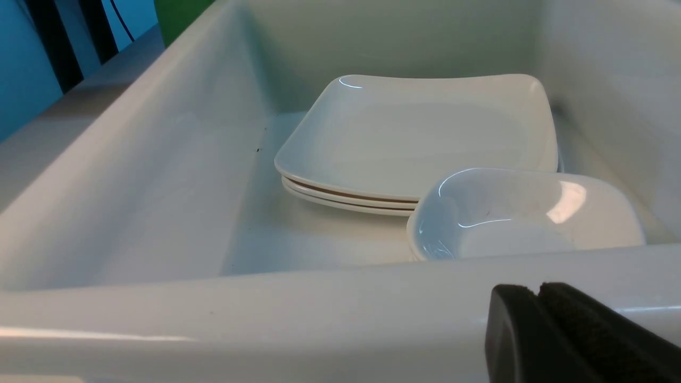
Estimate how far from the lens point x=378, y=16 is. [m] Roughly 0.559 meters from the viewpoint.
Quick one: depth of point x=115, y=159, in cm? Roughly 26.3 centimeters.
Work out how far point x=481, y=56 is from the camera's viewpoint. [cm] That's 57.7 centimeters.
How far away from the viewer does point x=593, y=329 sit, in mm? Roughly 93 millimeters from the viewpoint.
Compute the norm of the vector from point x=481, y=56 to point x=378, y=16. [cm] 13.2 centimeters
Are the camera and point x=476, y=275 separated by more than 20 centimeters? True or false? False.
